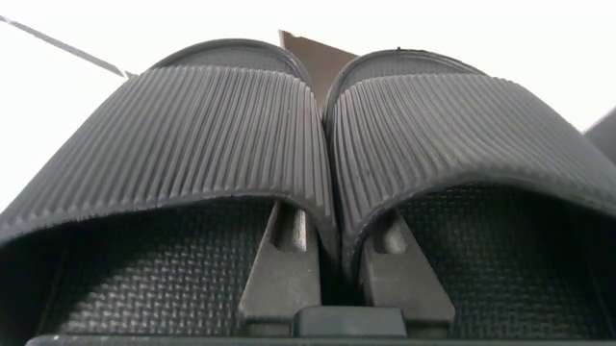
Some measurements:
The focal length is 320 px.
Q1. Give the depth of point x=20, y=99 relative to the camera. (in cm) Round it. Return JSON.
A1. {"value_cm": 149}

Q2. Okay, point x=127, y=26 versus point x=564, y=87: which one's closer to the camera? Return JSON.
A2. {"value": "point x=564, y=87"}

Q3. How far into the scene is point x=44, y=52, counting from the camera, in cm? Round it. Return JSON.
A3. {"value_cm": 161}

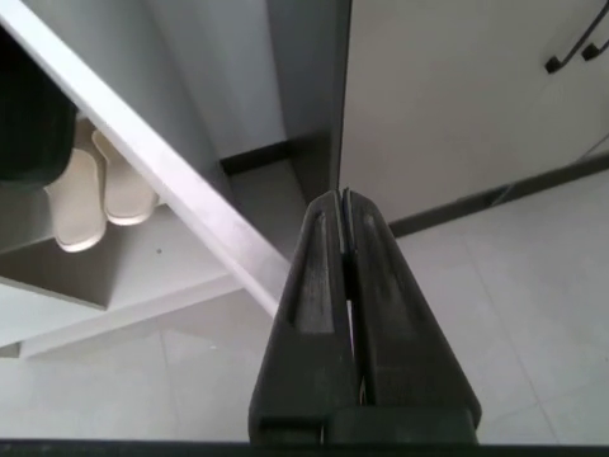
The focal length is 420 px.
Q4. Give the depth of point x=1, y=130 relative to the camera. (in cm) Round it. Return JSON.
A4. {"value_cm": 41}

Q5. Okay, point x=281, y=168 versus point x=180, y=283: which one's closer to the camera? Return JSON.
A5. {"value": "point x=180, y=283"}

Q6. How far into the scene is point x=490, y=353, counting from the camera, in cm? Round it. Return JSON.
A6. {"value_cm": 95}

